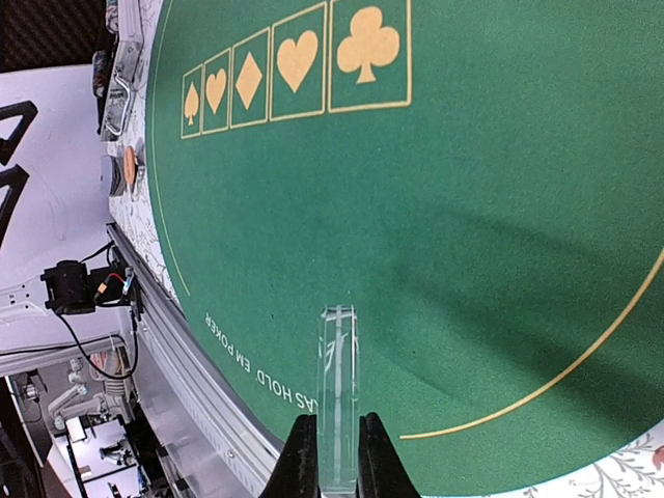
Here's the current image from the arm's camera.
Query: Depth reading at the point at (579, 135) in cm? Leave out the unit.
Result: 7.9
Query: Please give distance of the point at (411, 86) from the point at (579, 135). Use cm. Leave out the unit.
Result: 6.1
Query: Say how far the point at (600, 333) is from the point at (277, 322). Use cm. Leave out the unit.
Result: 16.6
Query: Distance from camera: which is greater, the point at (534, 26) or the point at (55, 105)?
Result: point at (55, 105)
Query: Of the point at (411, 86) and the point at (600, 333), which is a longer way from the camera?
Result: point at (411, 86)
Query: what is distance of the point at (512, 57) to the camera
Use cm. Leave out the unit.
Result: 8.8
